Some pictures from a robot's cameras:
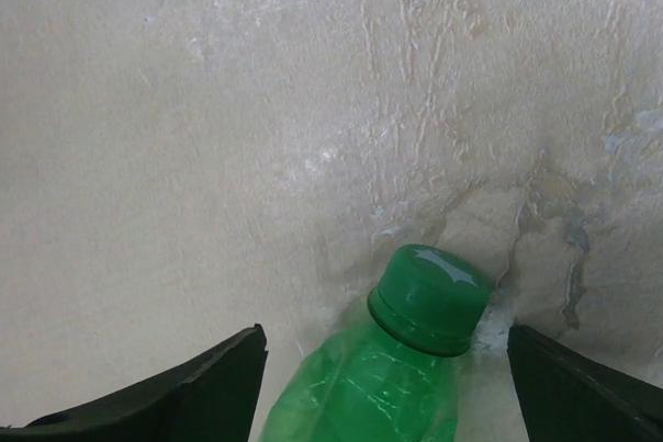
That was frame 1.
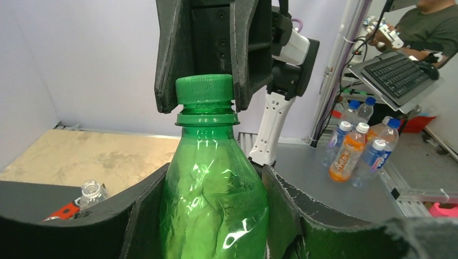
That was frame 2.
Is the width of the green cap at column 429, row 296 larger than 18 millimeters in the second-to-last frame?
yes
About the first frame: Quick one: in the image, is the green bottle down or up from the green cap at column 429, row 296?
down
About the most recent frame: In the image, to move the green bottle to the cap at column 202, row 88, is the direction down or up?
up
